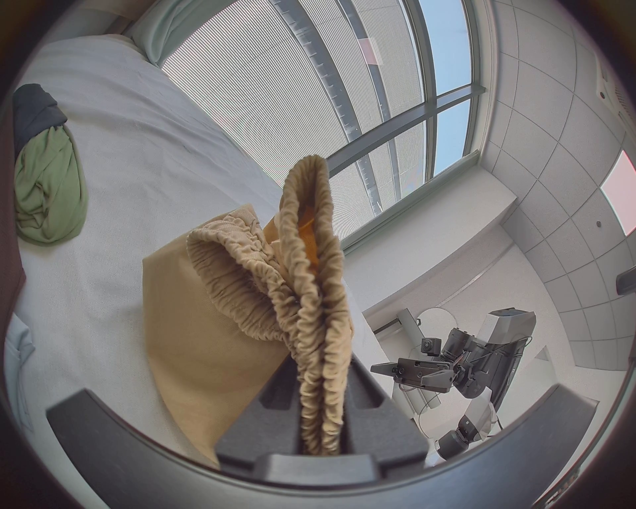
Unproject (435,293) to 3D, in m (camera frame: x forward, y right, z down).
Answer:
(2.241, 1.761, 0.587)

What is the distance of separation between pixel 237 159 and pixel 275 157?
1.820 feet

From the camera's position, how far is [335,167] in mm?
1313

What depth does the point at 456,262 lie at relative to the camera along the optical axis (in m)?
2.216

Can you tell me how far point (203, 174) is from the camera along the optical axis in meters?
0.362

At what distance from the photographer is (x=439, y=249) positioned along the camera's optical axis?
5.886ft

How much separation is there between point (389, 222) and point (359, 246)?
1.617 feet

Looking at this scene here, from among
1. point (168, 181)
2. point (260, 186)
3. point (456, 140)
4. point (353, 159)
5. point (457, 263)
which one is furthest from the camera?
point (457, 263)

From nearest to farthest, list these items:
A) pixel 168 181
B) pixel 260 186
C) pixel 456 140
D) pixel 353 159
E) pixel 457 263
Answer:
pixel 168 181 → pixel 260 186 → pixel 353 159 → pixel 456 140 → pixel 457 263

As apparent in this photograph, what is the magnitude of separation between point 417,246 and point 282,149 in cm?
177.9

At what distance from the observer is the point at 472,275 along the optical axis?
208.4cm

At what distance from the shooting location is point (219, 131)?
25.84 inches

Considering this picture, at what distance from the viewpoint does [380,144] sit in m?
1.257

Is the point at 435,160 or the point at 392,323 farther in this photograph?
the point at 392,323

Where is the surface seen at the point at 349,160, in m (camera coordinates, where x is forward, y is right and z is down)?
(1.292, 0.259, -0.773)

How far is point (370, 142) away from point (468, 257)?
2342 mm

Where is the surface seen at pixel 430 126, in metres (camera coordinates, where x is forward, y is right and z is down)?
(1.334, 1.181, -1.345)

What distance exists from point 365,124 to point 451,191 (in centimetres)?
156.3

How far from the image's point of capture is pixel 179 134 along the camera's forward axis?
32.3 centimetres

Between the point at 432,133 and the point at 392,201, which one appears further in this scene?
the point at 392,201

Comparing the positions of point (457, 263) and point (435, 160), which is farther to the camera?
point (457, 263)

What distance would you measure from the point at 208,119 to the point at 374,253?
6.666 feet

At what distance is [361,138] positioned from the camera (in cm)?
127.7
